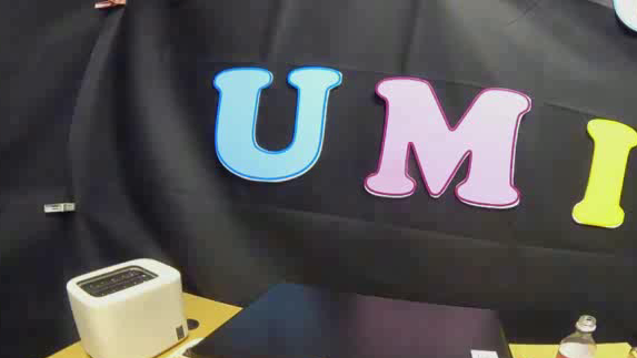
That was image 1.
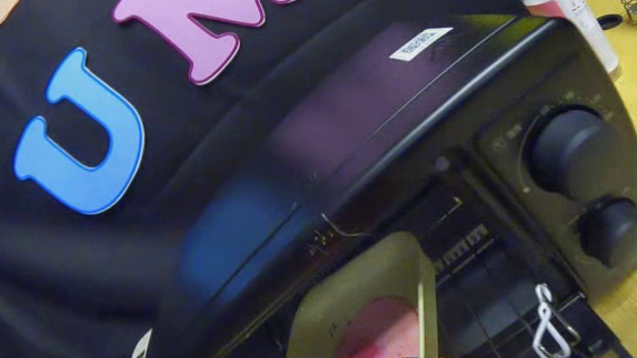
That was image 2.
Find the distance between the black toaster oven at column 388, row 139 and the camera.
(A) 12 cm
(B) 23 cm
A
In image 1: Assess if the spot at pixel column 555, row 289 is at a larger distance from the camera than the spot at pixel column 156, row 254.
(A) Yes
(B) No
B
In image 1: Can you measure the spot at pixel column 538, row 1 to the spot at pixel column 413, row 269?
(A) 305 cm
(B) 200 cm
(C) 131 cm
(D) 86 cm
D
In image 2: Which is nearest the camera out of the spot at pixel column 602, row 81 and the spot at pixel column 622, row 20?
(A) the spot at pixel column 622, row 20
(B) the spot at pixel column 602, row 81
B
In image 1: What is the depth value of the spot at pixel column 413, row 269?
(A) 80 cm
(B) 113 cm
A
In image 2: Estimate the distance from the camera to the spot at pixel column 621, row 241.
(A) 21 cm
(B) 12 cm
B
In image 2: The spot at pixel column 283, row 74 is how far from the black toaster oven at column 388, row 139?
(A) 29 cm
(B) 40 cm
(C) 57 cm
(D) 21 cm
C
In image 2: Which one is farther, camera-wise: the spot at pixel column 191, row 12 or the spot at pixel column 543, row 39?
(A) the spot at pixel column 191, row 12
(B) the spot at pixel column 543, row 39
A
